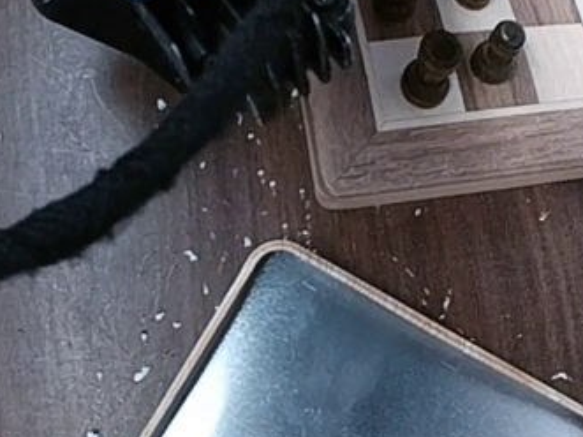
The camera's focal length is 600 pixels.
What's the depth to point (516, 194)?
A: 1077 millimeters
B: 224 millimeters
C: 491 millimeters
B
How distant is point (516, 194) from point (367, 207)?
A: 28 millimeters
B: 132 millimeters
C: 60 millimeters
C
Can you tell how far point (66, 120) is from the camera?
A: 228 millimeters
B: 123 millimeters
A
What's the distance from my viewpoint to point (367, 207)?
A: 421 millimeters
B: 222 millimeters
B
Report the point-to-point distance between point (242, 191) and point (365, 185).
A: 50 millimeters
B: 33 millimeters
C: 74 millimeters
A
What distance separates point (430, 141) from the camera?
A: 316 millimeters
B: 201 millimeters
B
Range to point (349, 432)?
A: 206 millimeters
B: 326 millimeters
A
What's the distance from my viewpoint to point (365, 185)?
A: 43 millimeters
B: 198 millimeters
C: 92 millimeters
B
